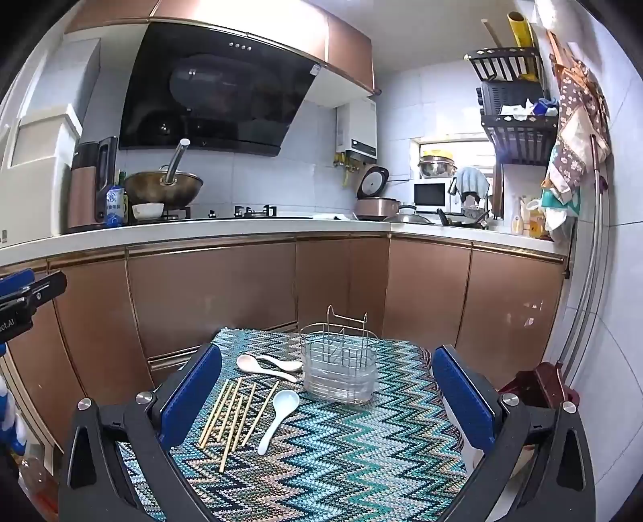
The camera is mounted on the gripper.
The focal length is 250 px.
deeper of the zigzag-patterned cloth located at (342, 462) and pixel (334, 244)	pixel (334, 244)
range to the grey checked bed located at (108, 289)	not in frame
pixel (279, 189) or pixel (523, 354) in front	pixel (523, 354)
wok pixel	(163, 187)
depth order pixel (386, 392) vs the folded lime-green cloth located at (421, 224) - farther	not found
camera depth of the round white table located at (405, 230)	not visible
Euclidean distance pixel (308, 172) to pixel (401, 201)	28.7 inches
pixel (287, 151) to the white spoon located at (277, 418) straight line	56.4 inches
